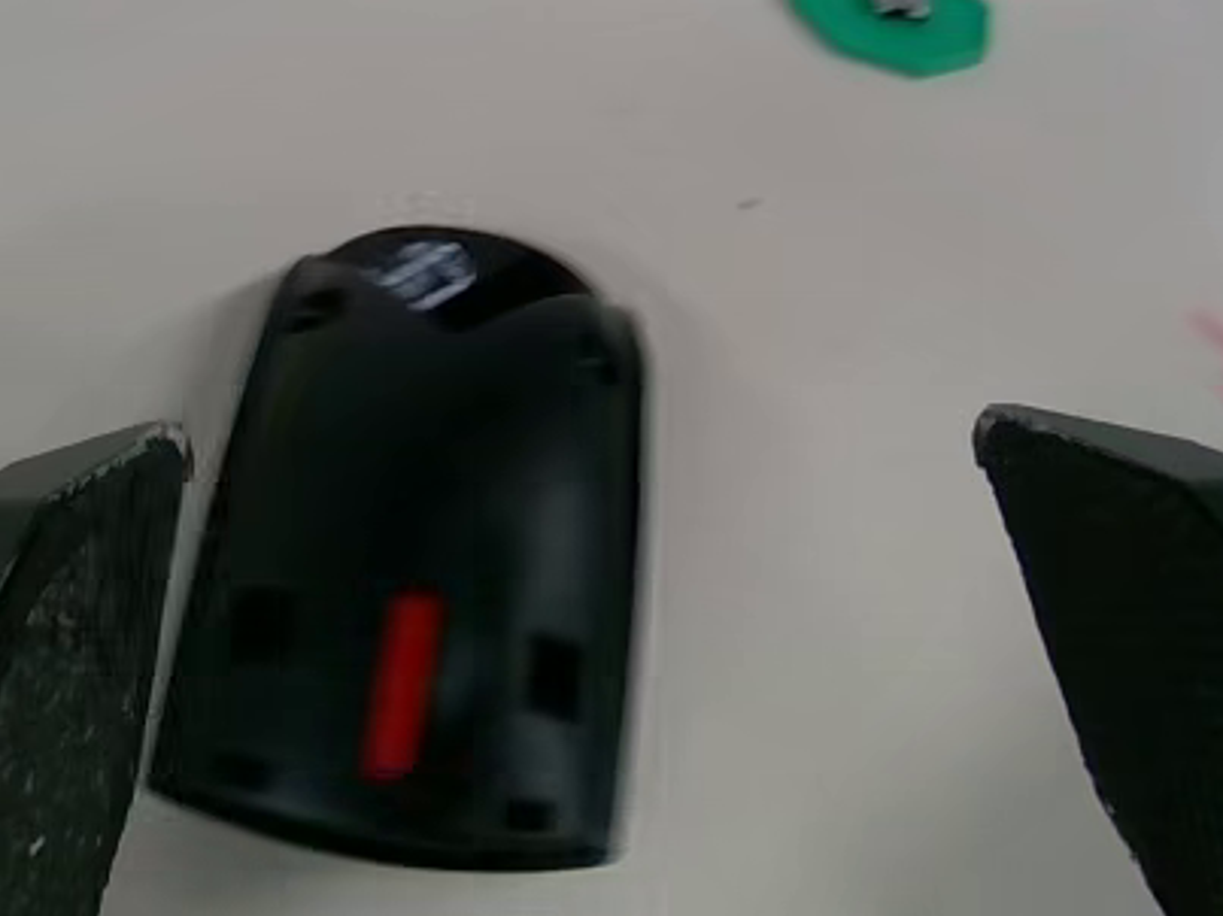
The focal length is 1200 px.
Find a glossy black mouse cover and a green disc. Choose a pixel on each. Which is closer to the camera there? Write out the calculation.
Glossy black mouse cover: pixel (408, 623), depth ≈ 15.0 cm
Green disc: pixel (893, 10), depth ≈ 28.0 cm
Depths: 15.0 < 28.0
Closer: glossy black mouse cover
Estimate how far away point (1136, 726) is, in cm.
8.1
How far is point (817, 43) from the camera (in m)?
0.28
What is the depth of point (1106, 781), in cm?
8.5
